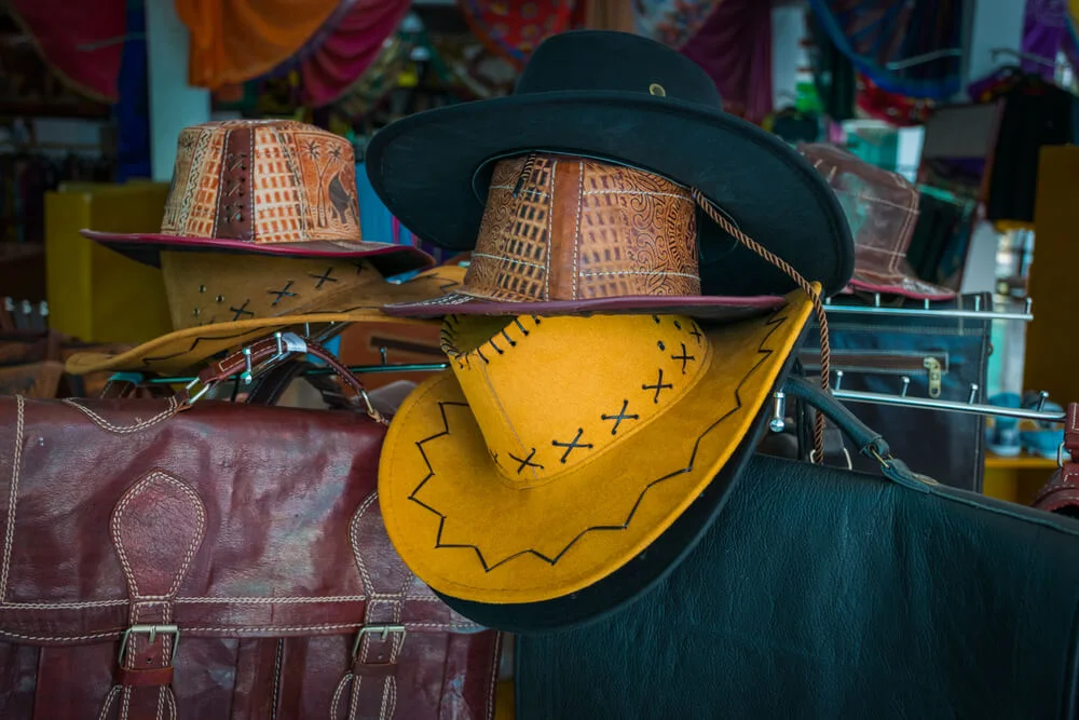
**Question:** Is the yellow suede cowboy hat near (570, 442) the larger one, or is the hat crown near (570, 384)?
[A] the yellow suede cowboy hat
[B] the hat crown
**Answer:** A

**Question:** I want to know how far the hat crown near (570, 384) is from the camera.
[A] 203 centimetres
[B] 417 centimetres
[C] 99 centimetres
**Answer:** C

**Question:** How far would I have to move to get from the hat crown near (570, 384) to the yellow suede cowboy hat near (570, 442) in a straight line?
[A] 4 centimetres
[B] 7 centimetres
[C] 3 centimetres
**Answer:** A

